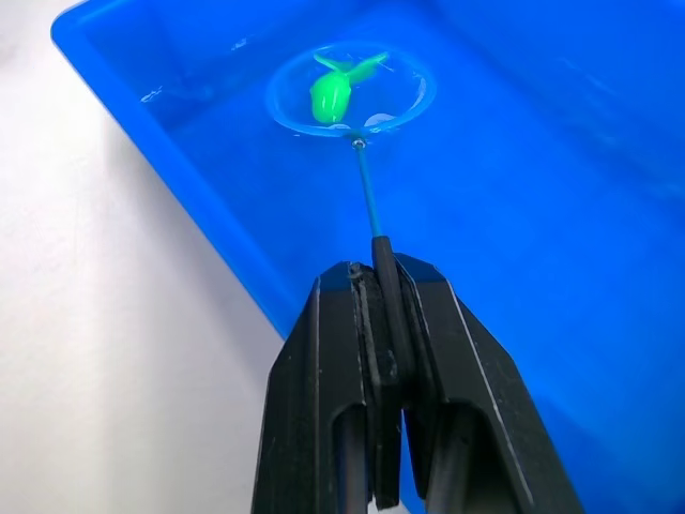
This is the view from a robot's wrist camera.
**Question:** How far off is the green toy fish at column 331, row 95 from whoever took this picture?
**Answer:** 17.5 centimeters

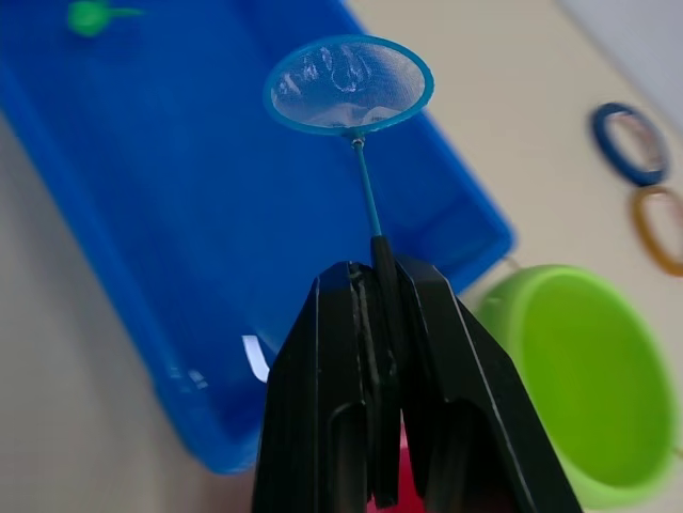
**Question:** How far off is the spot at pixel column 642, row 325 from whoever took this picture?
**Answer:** 22.2 centimeters

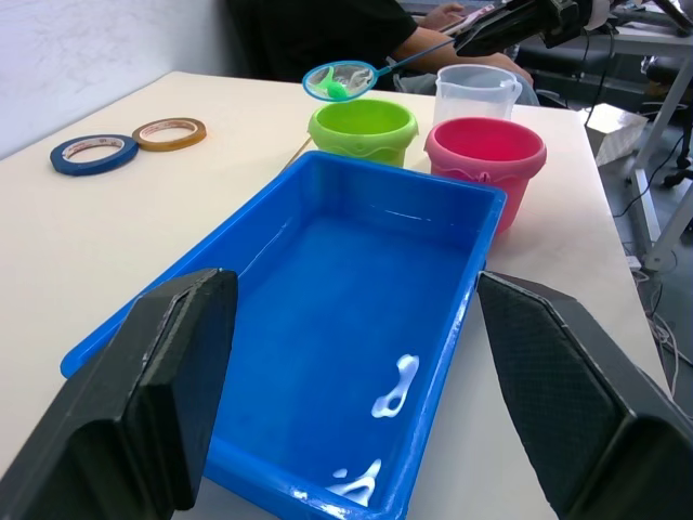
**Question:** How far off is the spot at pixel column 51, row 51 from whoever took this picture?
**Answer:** 60.4 centimeters

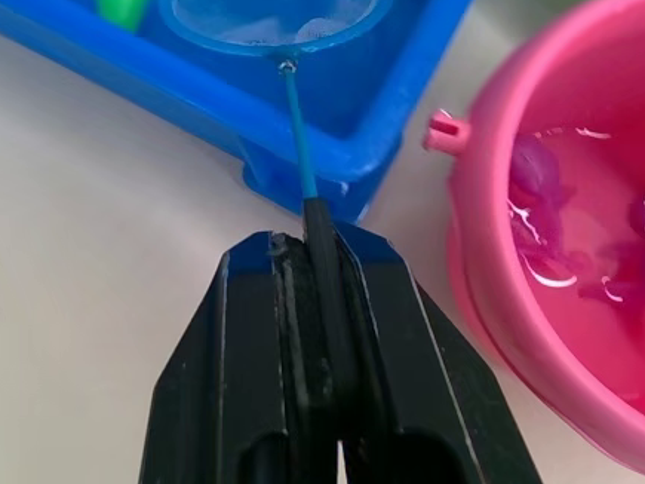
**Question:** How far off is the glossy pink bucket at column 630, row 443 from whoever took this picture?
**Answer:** 12.2 centimeters

